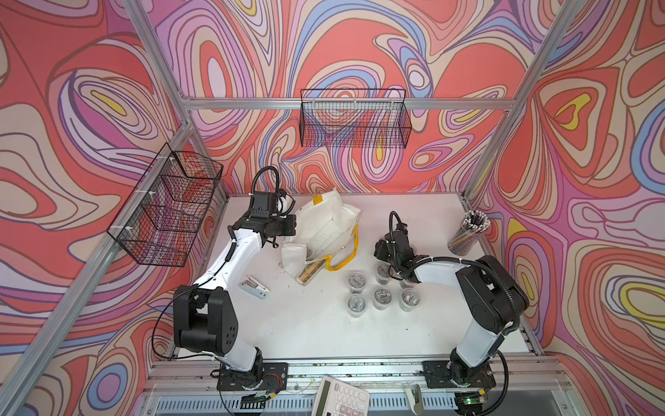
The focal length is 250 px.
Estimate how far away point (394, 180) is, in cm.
121.2
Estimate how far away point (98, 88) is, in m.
0.604
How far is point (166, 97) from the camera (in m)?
0.850
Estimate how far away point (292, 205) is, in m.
0.747
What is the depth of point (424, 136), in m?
1.036
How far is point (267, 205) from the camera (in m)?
0.678
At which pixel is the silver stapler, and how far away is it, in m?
(252, 286), 0.905 m
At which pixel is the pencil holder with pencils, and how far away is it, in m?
(463, 240), 0.953 m
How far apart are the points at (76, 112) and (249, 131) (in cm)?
52.3
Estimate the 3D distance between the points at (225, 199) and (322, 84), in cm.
70.7
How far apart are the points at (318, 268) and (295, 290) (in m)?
0.118
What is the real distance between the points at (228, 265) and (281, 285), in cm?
45.8
